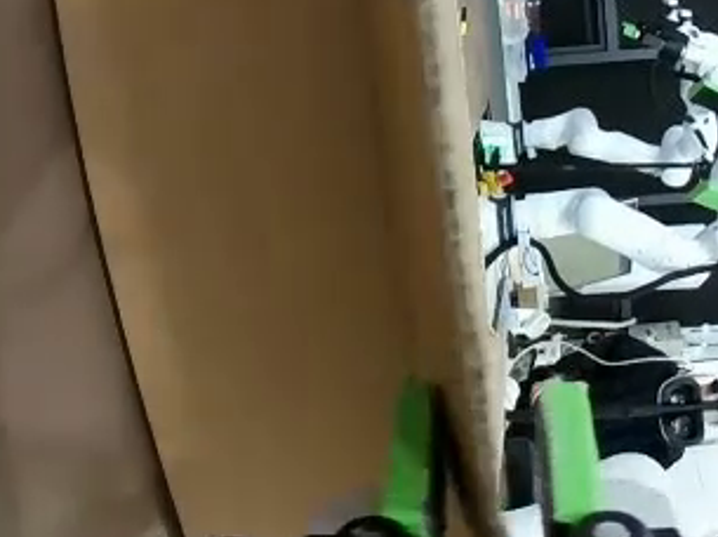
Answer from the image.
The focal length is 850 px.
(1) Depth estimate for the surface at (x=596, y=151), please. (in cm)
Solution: 271.7 centimeters
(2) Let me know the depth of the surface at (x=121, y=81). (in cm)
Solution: 21.0 centimeters
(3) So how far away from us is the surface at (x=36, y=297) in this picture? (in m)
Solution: 0.231 meters
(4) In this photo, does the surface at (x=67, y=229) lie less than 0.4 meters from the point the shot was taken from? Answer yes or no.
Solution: yes
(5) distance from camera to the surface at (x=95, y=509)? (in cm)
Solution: 25.1 centimeters
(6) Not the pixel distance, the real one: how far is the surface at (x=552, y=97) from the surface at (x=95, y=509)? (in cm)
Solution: 476.3 centimeters
